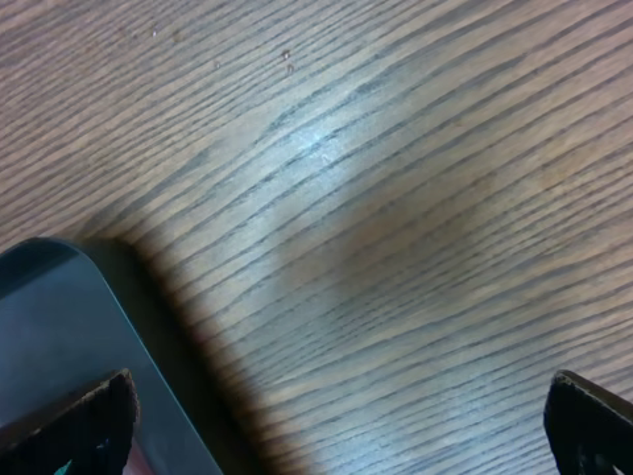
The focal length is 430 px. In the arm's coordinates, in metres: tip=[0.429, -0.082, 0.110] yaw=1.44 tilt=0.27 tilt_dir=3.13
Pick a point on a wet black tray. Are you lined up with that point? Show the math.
Wet black tray: pixel (54, 317)
Spot straight below the gripper: (348, 270)
Offset right in the picture ≈ -0.150 m
Offset up in the picture ≈ -0.027 m
Picture right, in the arm's axes = (cos(yaw), sin(yaw)) = (cos(1.44), sin(1.44)) = (0.130, 0.991)
Picture up, in the arm's axes = (-sin(yaw), cos(yaw)) = (-0.991, 0.130)
Move = offset right · picture right + offset up · picture up = -0.150 · (0.130, 0.991) + (-0.027) · (-0.991, 0.130) = (0.007, -0.152) m
Goal = tip + move = (0.429, -0.082) + (0.007, -0.152) = (0.436, -0.234) m
Distance to move = √(0.007² + (-0.152)²) = 0.152 m
Lined up (within 0.02 m)? 0.152 ≥ 0.02, so no
